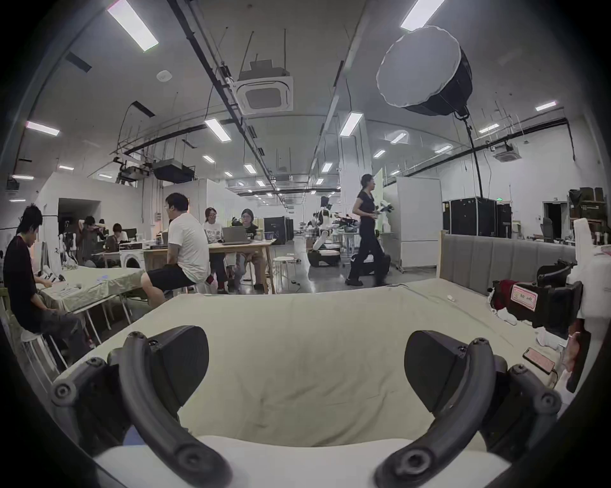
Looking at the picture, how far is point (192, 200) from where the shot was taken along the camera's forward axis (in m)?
6.037

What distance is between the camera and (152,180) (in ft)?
17.087

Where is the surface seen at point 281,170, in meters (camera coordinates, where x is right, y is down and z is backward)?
(-1.191, -3.546, -8.149)

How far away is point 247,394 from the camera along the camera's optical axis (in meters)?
0.361

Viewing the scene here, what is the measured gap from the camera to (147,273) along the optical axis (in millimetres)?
1084

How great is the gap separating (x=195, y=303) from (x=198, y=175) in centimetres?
741.2

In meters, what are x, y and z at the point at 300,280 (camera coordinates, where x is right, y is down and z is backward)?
(-0.100, 0.613, -3.046)

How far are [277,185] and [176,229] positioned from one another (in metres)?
7.602

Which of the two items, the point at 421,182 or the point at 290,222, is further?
the point at 290,222

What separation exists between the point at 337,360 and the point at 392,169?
27.702 feet

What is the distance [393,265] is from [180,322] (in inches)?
142.18

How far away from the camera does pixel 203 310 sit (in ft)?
2.846

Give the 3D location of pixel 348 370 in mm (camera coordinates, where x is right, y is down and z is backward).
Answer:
(130, 383, -456)

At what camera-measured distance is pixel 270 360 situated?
0.515 metres

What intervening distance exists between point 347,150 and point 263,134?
11.488 feet

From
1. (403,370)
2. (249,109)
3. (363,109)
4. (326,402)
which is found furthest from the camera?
(363,109)

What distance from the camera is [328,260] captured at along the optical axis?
3.820 metres

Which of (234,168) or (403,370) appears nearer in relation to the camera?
(403,370)

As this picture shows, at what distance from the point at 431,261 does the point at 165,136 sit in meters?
7.056

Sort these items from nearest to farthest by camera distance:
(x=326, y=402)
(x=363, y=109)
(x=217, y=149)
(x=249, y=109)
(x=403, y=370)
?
(x=326, y=402)
(x=403, y=370)
(x=249, y=109)
(x=363, y=109)
(x=217, y=149)

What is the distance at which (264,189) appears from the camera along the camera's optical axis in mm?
8175

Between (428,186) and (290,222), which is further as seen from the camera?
(290,222)

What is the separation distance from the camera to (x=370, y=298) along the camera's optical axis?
994 millimetres
